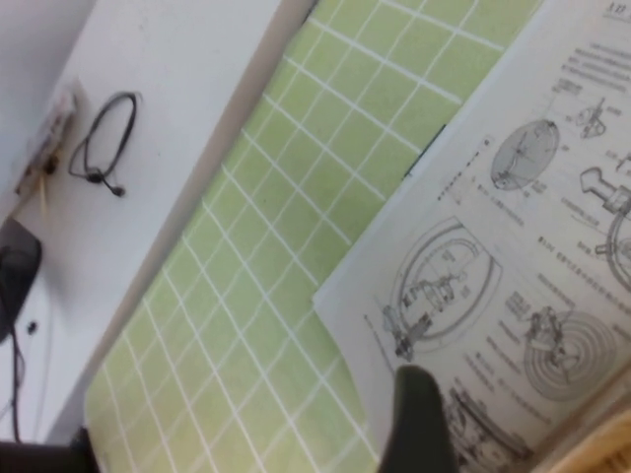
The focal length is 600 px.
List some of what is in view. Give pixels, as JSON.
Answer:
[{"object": "looped cable", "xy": [104, 149]}]

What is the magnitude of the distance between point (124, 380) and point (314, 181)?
27.8 cm

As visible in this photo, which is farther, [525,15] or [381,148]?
[381,148]

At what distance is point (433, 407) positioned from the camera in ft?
0.322

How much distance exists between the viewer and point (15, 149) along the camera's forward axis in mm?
1037

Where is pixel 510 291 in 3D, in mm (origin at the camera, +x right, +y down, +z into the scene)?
(98, 21, 300)

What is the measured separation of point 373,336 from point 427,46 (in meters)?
0.209

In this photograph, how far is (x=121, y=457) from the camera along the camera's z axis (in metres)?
0.545

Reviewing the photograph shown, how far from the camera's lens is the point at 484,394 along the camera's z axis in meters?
0.293

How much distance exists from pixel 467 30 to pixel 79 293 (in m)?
0.527

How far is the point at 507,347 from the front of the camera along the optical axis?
0.290 meters

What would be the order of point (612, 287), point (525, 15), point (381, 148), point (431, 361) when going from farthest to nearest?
point (381, 148) > point (525, 15) > point (431, 361) > point (612, 287)

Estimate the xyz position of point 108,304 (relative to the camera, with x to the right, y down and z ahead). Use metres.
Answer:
(-0.222, 0.059, 0.654)

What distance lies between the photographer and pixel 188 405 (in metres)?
0.499

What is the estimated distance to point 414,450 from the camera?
0.086 meters

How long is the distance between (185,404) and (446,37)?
1.150ft

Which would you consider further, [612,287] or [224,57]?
[224,57]

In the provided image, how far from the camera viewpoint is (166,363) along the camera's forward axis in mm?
538
